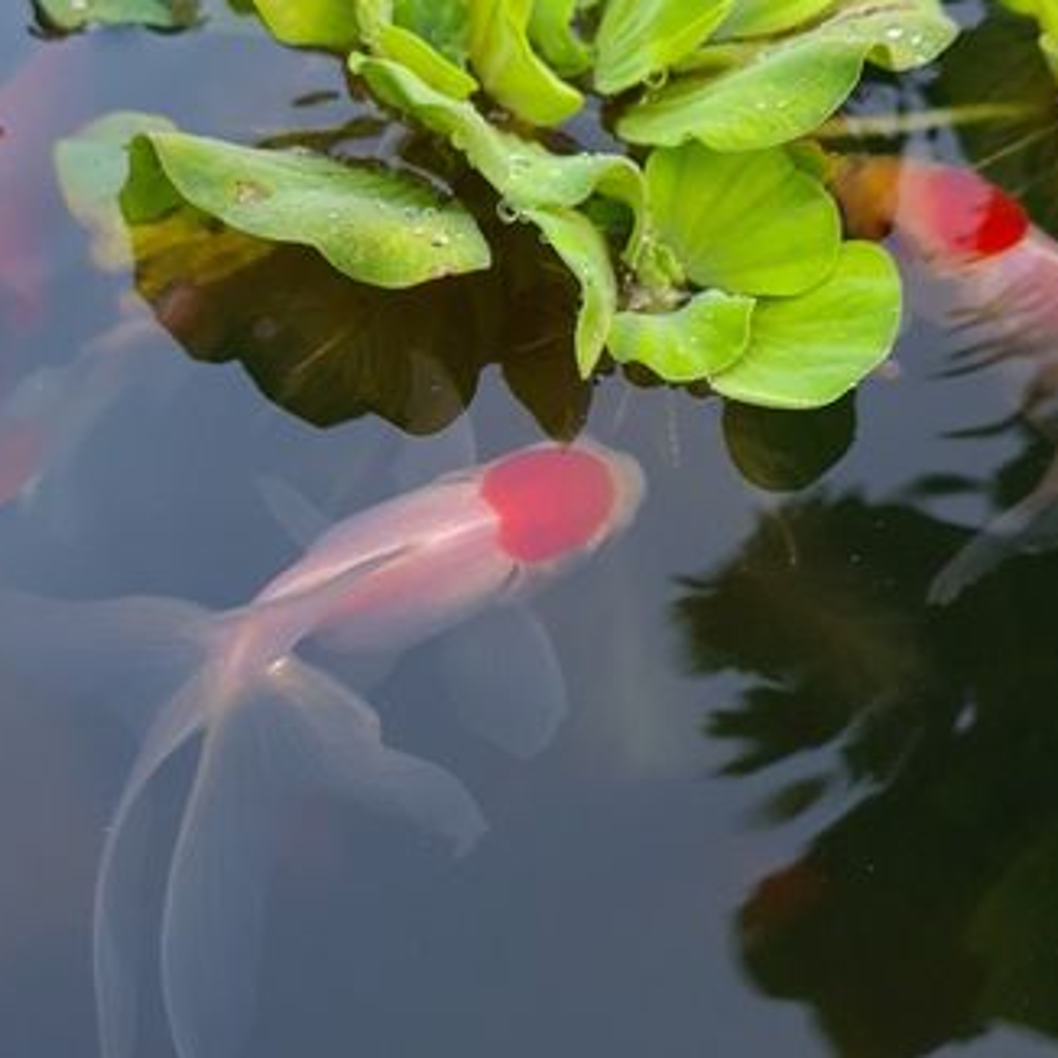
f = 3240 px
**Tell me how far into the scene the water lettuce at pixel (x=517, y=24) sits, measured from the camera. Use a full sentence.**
The estimated depth of the water lettuce at pixel (x=517, y=24) from the camera is 69.7 centimeters.

